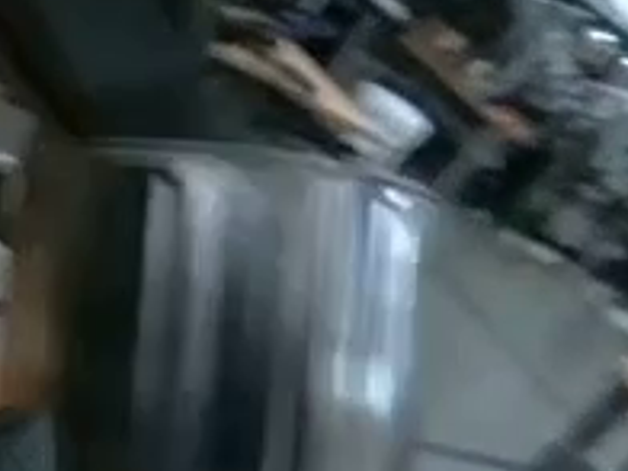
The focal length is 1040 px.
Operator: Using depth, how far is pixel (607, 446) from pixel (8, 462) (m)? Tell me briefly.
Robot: The direct distance between pixel (607, 446) and pixel (8, 462) works out to 2.996 m.
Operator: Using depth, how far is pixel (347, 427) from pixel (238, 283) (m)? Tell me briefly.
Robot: The direct distance between pixel (347, 427) and pixel (238, 283) works out to 0.027 m.
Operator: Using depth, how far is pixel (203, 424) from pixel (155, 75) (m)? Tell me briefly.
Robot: The direct distance between pixel (203, 424) and pixel (155, 75) works out to 0.095 m.
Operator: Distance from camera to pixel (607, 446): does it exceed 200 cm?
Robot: yes
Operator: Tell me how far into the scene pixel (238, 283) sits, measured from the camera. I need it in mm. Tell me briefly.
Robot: Pixel (238, 283) lies at roughly 150 mm from the camera.
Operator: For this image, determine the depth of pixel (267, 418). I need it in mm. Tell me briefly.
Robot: From the viewpoint of this photo, pixel (267, 418) is 150 mm away.
